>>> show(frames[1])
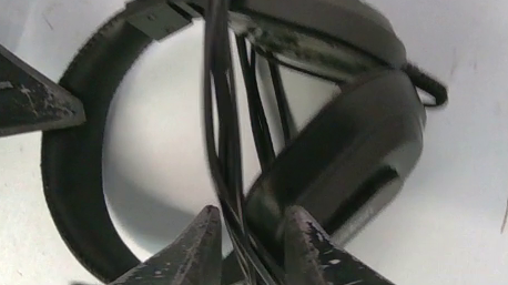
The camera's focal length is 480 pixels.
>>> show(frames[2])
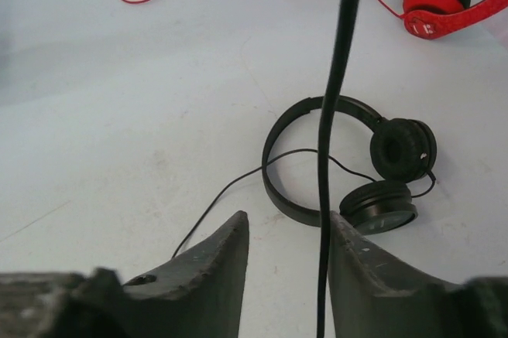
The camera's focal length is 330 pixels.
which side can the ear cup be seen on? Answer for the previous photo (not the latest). Right
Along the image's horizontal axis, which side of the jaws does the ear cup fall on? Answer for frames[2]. Right
